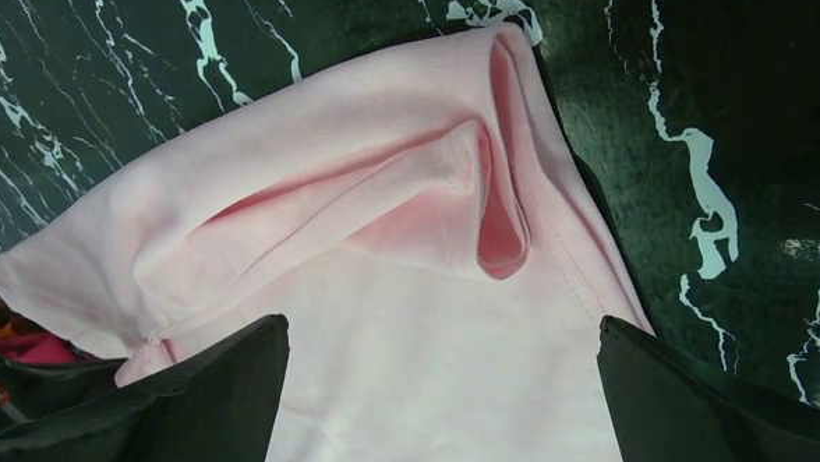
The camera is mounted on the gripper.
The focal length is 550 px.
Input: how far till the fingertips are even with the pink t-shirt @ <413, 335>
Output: roughly 0.066 metres
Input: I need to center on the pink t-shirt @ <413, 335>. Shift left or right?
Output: left
